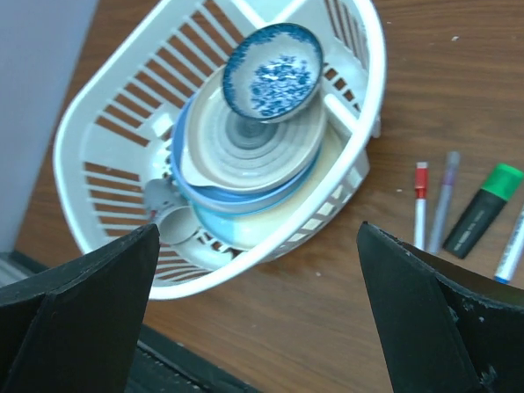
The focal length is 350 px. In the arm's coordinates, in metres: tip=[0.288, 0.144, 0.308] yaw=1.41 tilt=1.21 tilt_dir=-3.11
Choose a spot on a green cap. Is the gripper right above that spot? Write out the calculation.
Green cap: pixel (502, 182)
Where the gripper would land: (377, 265)
Error right in the picture ≈ 0.133 m
Error up in the picture ≈ 0.076 m
Picture right, in the arm's axes = (cos(yaw), sin(yaw)) = (cos(1.41), sin(1.41)) = (0.160, 0.987)
Picture up, in the arm's axes = (-sin(yaw), cos(yaw)) = (-0.987, 0.160)
Move = error right * picture right + error up * picture up = 0.133 * (0.160, 0.987) + 0.076 * (-0.987, 0.160) = (-0.054, 0.143) m
Target = tip + move = (0.288, 0.144) + (-0.054, 0.143) = (0.234, 0.287) m
Length of the move = sqrt((-0.054)^2 + 0.143^2) = 0.153 m
Lined up (within 0.02 m)? 0.153 >= 0.02, so no
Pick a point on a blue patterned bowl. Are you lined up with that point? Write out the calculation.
Blue patterned bowl: pixel (273, 69)
Where the gripper would land: (377, 265)
Error right in the picture ≈ -0.084 m
Error up in the picture ≈ 0.232 m
Picture right, in the arm's axes = (cos(yaw), sin(yaw)) = (cos(1.41), sin(1.41)) = (0.160, 0.987)
Picture up, in the arm's axes = (-sin(yaw), cos(yaw)) = (-0.987, 0.160)
Move = error right * picture right + error up * picture up = -0.084 * (0.160, 0.987) + 0.232 * (-0.987, 0.160) = (-0.242, -0.046) m
Target = tip + move = (0.288, 0.144) + (-0.242, -0.046) = (0.046, 0.098) m
Length of the move = sqrt((-0.242)^2 + (-0.046)^2) = 0.246 m
Lined up (within 0.02 m)? 0.246 >= 0.02, so no
